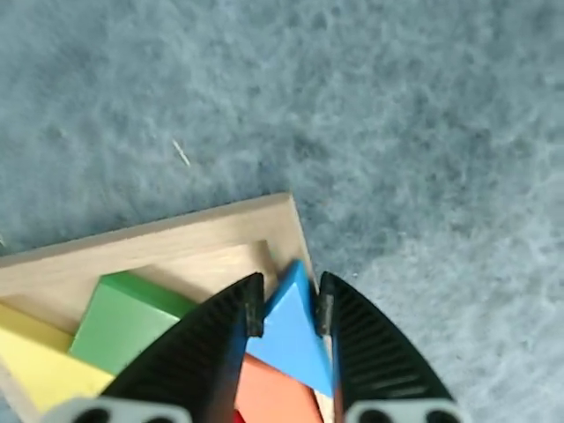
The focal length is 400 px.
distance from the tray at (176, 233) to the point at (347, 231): 0.050 metres
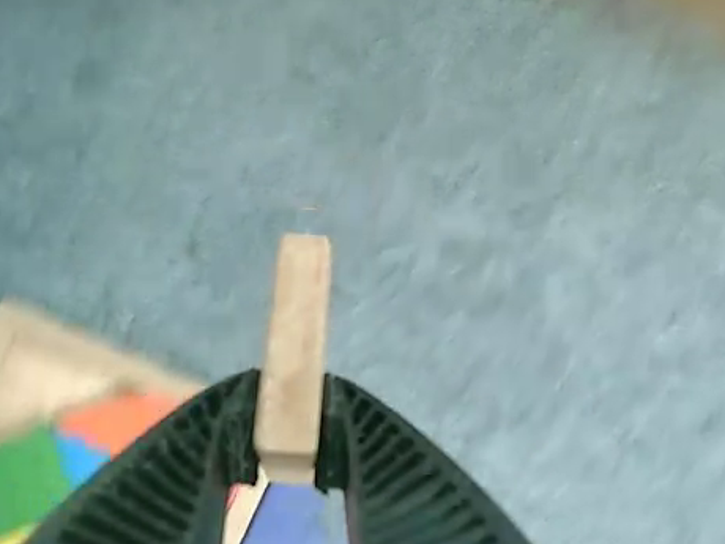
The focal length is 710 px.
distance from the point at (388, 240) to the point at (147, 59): 0.119 metres
